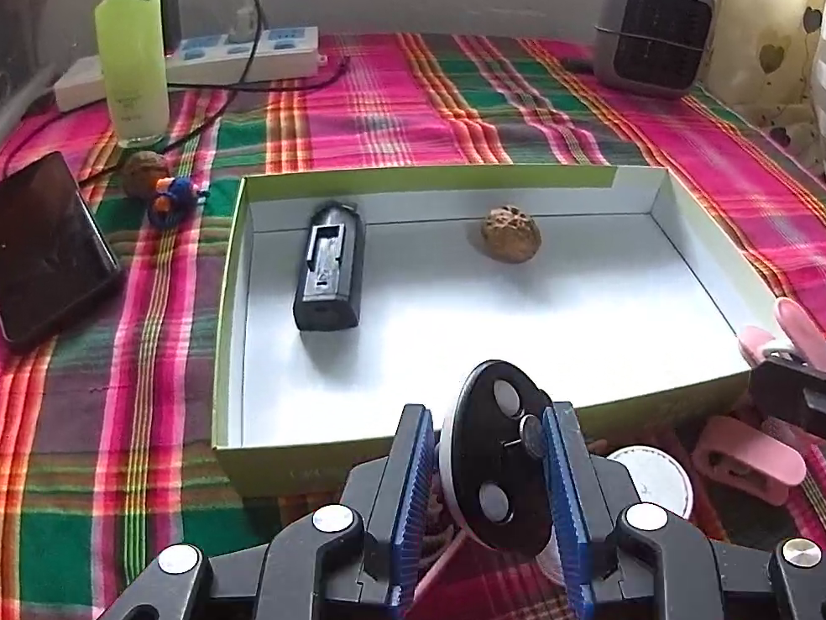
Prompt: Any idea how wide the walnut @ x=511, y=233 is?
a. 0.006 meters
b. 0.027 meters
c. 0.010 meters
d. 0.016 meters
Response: b.

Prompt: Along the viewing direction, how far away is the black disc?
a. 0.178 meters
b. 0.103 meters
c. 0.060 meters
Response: b.

